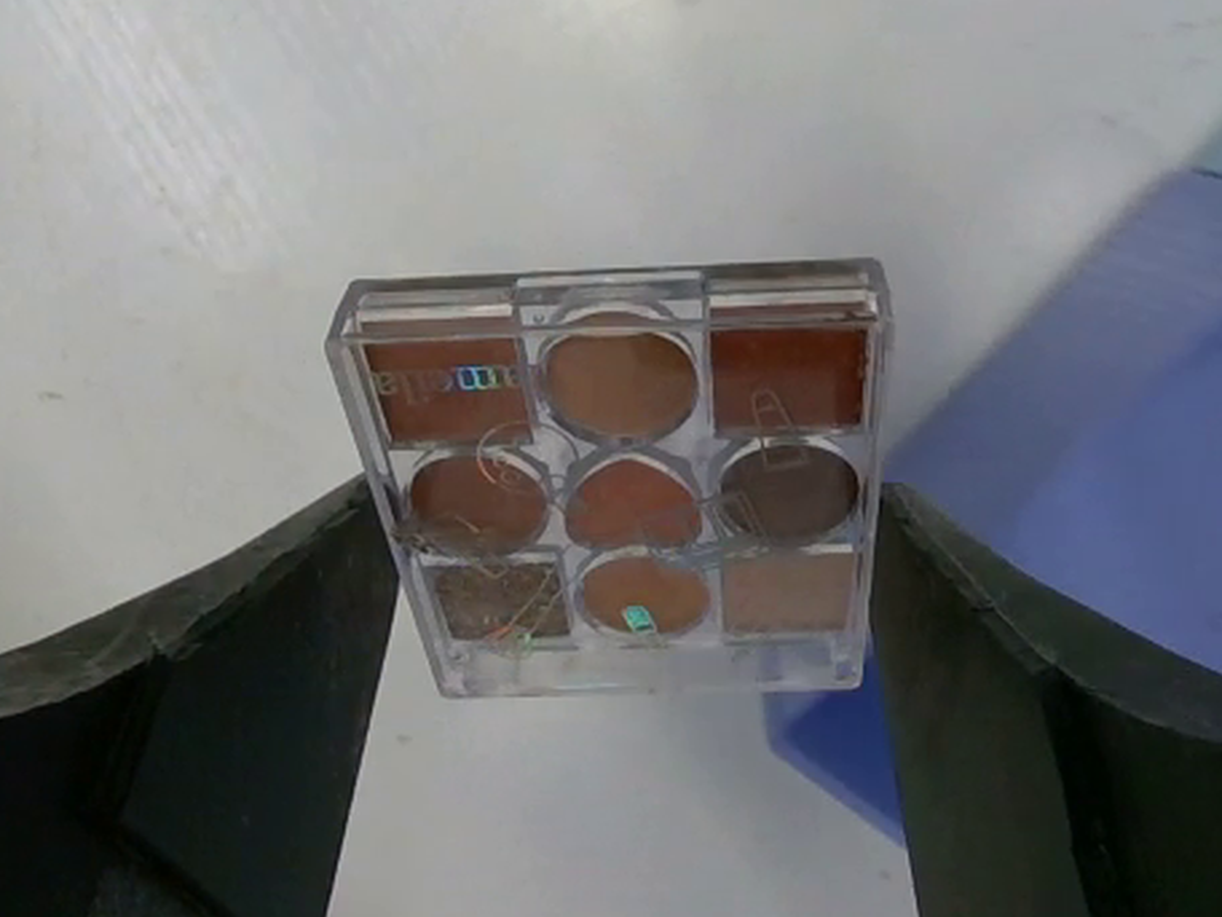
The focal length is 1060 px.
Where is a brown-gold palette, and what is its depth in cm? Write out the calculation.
Location: (623, 462)
Edge pixels: (373, 482), (877, 473)
Size in the image = sqrt((877 - 373)**2 + (482 - 473)**2) = 504 px
Real size ~ 6.4 cm
Depth = focal length * real size / size in the image = 1060 * 6.4 / 504 = 13.5 cm
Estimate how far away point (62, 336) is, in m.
0.292
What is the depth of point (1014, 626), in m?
0.091
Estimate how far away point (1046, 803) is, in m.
0.075
